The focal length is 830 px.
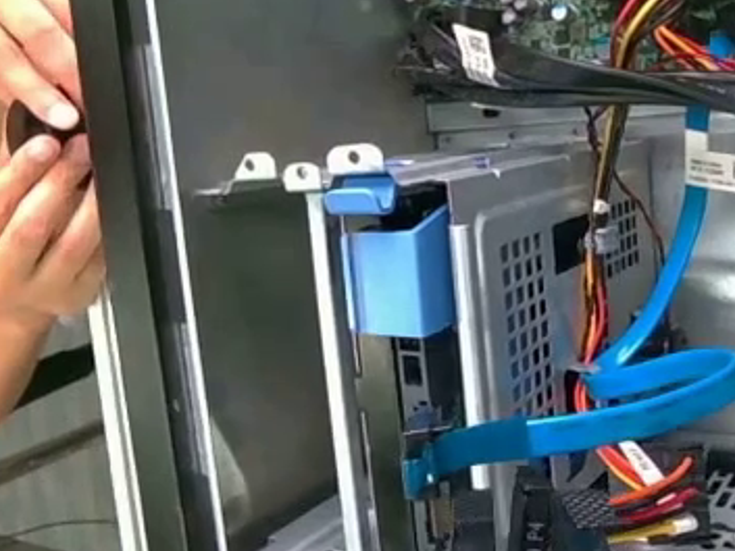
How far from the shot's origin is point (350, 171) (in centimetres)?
20.2

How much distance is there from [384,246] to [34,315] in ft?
1.389

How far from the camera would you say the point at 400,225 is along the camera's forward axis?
0.207 metres

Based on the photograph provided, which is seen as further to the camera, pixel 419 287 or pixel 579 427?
pixel 419 287

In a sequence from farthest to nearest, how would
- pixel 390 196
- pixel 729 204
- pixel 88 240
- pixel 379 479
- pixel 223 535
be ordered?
pixel 88 240 > pixel 729 204 > pixel 223 535 > pixel 379 479 > pixel 390 196

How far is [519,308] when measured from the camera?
22.6cm

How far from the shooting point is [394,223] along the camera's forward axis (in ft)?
0.679

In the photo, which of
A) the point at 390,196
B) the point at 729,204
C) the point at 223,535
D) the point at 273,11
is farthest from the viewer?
the point at 729,204

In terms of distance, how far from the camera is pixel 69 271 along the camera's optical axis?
509 millimetres

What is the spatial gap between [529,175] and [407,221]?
46mm

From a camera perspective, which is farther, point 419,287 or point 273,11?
point 273,11

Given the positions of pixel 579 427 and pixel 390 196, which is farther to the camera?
pixel 390 196

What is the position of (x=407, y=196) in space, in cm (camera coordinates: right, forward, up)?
(1.0, 20.5, 2.0)

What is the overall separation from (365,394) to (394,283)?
0.036 meters

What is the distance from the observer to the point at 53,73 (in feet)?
1.487

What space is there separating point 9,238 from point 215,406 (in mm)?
290

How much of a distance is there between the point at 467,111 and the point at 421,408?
0.576 feet

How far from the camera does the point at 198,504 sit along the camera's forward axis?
251mm

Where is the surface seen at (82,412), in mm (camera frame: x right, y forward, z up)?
(-604, 1886, -290)

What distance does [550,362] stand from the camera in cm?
24.3

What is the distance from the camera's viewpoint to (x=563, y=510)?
0.153 m

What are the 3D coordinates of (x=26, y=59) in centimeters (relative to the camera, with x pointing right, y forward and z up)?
(-18.0, 45.6, 11.6)

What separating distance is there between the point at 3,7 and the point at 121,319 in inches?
11.40
